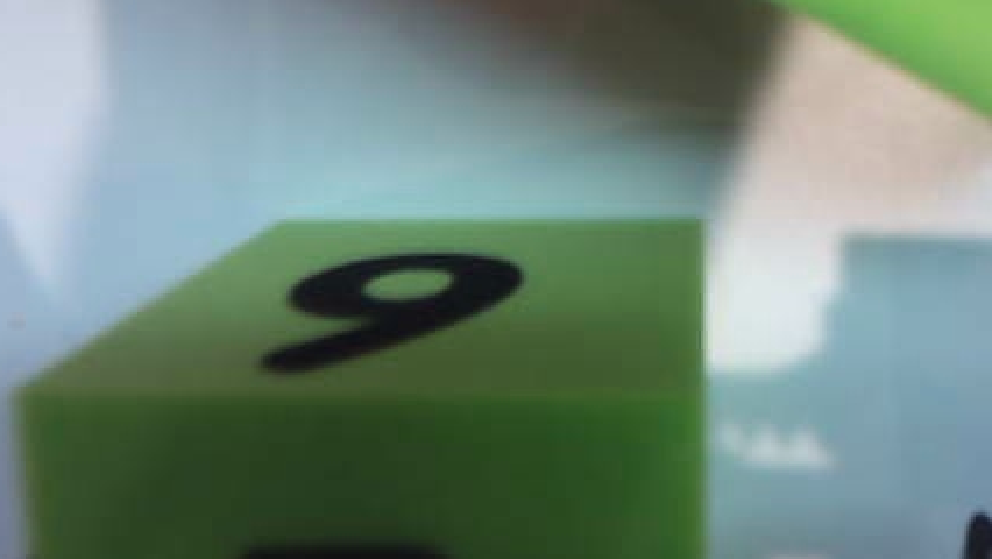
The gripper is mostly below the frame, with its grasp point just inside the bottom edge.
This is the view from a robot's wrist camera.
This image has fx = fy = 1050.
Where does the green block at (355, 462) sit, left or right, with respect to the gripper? left
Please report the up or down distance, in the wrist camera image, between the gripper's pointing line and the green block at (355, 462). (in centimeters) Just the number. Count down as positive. -1.9
